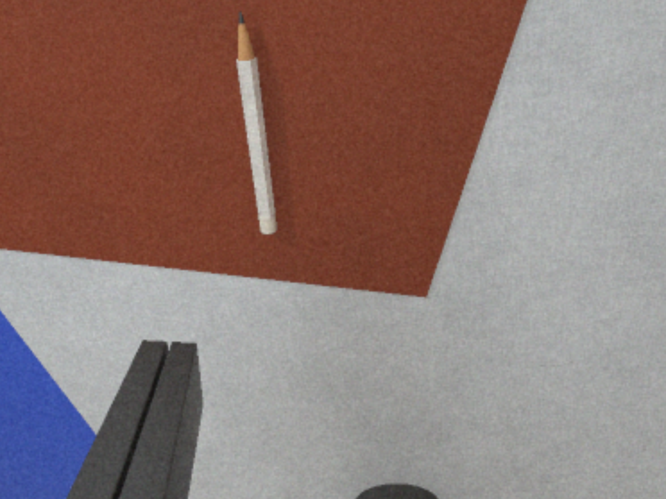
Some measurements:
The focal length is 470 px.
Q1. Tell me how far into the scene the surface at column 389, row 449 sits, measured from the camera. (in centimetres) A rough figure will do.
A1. 44 cm

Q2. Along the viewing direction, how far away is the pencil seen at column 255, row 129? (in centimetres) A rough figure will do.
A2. 26 cm

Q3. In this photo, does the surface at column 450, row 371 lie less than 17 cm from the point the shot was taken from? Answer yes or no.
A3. no

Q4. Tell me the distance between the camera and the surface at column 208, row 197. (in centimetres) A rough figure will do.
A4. 29 cm

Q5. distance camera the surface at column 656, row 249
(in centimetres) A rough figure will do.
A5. 32 cm

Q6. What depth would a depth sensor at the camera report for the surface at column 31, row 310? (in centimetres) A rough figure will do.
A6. 34 cm

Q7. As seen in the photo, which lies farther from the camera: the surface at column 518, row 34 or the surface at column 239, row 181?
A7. the surface at column 239, row 181

